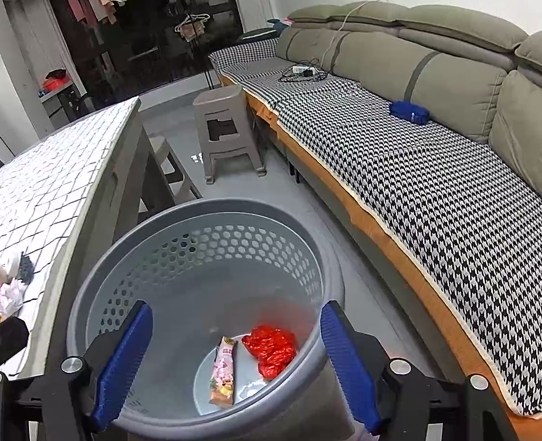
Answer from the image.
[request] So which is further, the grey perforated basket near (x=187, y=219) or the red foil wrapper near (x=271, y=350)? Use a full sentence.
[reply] Of the grey perforated basket near (x=187, y=219) and the red foil wrapper near (x=271, y=350), the one sitting further away is the red foil wrapper.
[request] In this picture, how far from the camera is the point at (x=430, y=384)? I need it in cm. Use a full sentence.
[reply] Seen from the camera, the point at (x=430, y=384) lies at a depth of 6.7 centimetres.
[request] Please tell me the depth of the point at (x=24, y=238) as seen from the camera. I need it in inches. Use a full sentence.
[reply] The range from the camera to the point at (x=24, y=238) is 12.8 inches.
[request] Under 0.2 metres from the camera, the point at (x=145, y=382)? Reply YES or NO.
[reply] NO
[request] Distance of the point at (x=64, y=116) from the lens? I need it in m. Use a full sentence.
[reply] From where the picture was taken, the point at (x=64, y=116) is about 2.478 metres away.
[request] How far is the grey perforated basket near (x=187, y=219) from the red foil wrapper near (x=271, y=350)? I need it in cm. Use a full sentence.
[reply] The segment joining the grey perforated basket near (x=187, y=219) and the red foil wrapper near (x=271, y=350) has a length of 22.6 centimetres.
